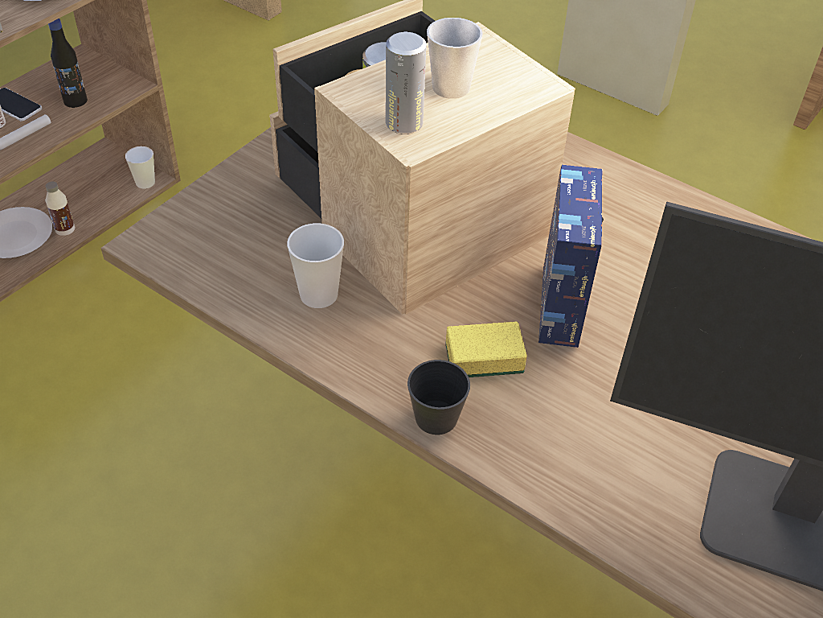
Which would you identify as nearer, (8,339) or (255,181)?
(255,181)

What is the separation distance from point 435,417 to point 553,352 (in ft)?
0.83

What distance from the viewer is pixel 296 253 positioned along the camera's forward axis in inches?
59.99

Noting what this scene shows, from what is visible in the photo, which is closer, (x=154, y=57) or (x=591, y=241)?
(x=591, y=241)

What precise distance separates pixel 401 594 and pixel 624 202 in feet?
2.96

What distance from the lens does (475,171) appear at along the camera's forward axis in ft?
4.68

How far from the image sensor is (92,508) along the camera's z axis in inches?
83.51

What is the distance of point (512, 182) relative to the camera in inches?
59.20

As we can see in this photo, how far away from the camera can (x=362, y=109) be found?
1.41 metres

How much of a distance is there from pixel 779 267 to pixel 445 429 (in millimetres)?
533

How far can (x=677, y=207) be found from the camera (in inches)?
40.16

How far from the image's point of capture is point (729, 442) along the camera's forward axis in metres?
1.39

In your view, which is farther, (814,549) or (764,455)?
(764,455)

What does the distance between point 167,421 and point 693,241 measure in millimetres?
1548

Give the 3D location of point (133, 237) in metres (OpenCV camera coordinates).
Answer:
(-0.465, -0.119, 1.646)

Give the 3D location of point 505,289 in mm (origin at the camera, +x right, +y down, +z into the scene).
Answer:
(151, -32, 1587)

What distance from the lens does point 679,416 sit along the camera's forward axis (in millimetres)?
1235
